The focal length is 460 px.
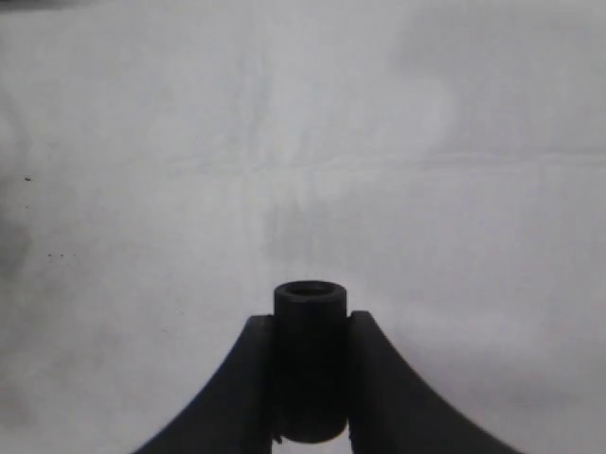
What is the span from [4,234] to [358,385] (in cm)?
20.2

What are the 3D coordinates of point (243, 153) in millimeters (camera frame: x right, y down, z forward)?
(-29, -25, 219)

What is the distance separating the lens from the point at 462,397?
0.200 metres

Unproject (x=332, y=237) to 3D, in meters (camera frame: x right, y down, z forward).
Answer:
(0.012, 0.014, 0.212)

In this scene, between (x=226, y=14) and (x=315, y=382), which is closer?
(x=315, y=382)

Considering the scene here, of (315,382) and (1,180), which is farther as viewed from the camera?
(1,180)

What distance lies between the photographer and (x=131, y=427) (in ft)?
0.682

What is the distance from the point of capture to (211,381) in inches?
3.43

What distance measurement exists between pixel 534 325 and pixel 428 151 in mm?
87

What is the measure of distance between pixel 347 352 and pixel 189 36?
18.2 cm

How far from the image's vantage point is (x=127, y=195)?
0.220 meters

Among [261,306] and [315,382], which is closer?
[315,382]

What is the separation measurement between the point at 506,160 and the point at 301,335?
5.81 inches

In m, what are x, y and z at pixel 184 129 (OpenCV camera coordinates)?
(-0.058, -0.037, 0.222)

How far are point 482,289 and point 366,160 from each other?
0.076 metres

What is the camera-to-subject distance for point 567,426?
0.639ft

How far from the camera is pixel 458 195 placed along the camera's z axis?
209mm

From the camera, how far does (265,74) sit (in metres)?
0.222

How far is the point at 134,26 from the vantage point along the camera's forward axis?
22.9cm

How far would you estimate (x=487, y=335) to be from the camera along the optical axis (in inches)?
7.94

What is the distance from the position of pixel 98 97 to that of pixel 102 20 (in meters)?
0.039
